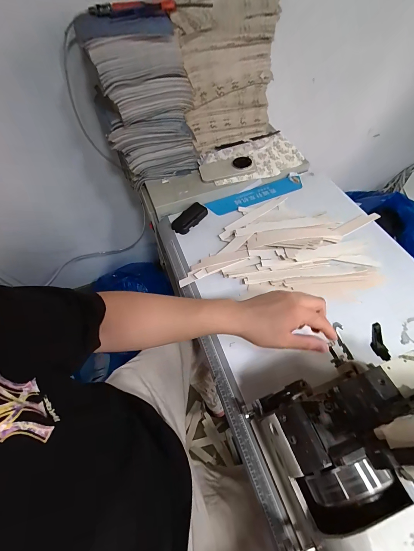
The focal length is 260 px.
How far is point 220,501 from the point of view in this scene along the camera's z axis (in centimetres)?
47.0

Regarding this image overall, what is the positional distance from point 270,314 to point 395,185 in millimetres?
1716

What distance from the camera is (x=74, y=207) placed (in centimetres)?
109.9

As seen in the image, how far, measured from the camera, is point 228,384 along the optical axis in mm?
483

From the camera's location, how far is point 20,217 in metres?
1.12

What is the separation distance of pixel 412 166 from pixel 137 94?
167.2 cm

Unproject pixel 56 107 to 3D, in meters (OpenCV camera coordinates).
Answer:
(-0.416, -0.465, 0.720)

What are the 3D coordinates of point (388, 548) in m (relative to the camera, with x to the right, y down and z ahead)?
(0.179, 0.269, 0.256)

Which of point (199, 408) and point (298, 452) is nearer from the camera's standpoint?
point (298, 452)

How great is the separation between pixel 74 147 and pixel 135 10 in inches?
18.23

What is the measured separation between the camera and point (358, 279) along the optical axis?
560 millimetres

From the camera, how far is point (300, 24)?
695 mm

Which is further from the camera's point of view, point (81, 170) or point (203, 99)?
point (81, 170)

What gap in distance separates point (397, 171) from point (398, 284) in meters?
1.37

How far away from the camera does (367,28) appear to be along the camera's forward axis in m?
0.85

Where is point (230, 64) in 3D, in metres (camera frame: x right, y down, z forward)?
(0.061, -0.552, 0.679)

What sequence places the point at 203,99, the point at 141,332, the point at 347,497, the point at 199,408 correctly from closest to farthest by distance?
the point at 347,497 < the point at 141,332 < the point at 203,99 < the point at 199,408

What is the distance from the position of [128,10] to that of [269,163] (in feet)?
1.53

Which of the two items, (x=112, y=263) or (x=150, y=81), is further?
(x=112, y=263)

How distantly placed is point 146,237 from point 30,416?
1.05 meters

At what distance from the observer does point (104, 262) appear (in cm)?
126.7

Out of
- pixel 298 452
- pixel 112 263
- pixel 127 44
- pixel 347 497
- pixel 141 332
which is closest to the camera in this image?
pixel 347 497

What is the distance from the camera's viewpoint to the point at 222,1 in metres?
0.54
